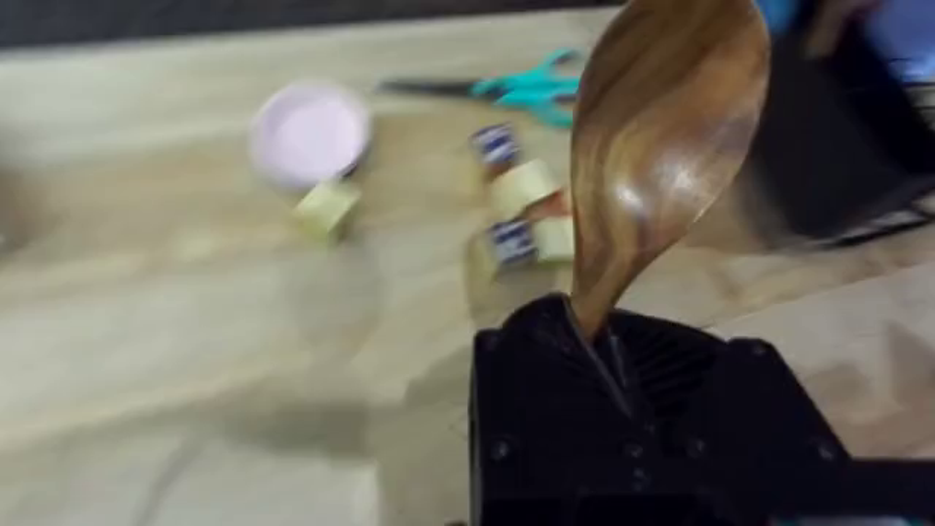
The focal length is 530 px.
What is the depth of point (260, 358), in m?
0.351
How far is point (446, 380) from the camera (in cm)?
36.7
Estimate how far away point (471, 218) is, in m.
0.414
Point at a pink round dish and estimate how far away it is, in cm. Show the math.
Pixel: (310, 138)
Opposite edges: (252, 135), (368, 135)
Span in pixels = 368 - 252 = 116 px
Actual span ~ 8.5 cm
Distance = focal length * actual span / span in pixels = 530 * 8.5 / 116 = 38.8 cm
